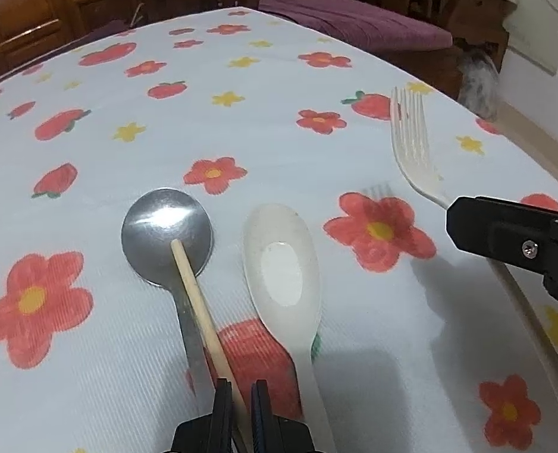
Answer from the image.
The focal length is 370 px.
**Is the spot at pixel (46, 203) nearer the camera than the spot at pixel (313, 18) is?**
Yes

**22 centimeters: is the spot at pixel (80, 409) farther than that from the camera?**
No

**How much further away from here is the spot at pixel (77, 98) than the spot at pixel (290, 148) in centimetres? No need to be exact.**
8 centimeters

